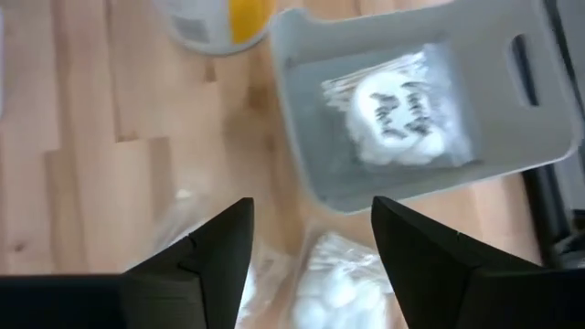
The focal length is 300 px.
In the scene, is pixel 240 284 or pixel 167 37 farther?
pixel 167 37

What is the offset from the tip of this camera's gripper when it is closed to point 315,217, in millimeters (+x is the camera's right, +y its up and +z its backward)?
(11, -28, -148)

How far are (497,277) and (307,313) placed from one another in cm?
20.2

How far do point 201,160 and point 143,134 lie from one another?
53 mm

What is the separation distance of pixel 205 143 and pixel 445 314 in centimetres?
22.2

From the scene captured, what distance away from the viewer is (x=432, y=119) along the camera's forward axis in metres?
0.241

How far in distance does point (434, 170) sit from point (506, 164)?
2.10 inches

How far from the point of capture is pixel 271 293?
0.804ft

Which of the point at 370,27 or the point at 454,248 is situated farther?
the point at 370,27

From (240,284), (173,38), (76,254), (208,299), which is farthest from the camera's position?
(173,38)

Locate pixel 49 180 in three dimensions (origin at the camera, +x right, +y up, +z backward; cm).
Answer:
(-19.4, -1.4, -23.7)

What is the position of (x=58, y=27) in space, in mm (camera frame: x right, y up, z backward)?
(-199, 116, -253)

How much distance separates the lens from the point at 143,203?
0.243m

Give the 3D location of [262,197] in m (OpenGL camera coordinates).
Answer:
(-0.024, -0.029, -0.254)

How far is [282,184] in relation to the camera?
25.8 centimetres

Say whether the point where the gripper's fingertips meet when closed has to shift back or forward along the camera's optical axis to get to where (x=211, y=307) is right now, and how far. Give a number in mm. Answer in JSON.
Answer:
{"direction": "back", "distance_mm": 46}

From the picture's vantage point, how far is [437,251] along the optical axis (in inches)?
2.74

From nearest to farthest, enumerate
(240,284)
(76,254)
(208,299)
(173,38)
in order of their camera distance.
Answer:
(208,299), (240,284), (76,254), (173,38)

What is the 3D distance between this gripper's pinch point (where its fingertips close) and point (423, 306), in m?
0.045

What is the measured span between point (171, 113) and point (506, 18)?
0.922ft

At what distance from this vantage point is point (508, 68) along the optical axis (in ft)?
0.770

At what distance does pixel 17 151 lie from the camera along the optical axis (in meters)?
0.237

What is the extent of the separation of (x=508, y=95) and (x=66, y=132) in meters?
0.363

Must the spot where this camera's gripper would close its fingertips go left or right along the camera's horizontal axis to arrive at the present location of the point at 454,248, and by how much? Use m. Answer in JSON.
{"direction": "right", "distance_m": 0.027}

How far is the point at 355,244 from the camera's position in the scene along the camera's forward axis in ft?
0.821

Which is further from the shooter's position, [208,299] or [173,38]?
[173,38]

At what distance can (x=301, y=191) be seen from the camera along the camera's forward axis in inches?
10.18
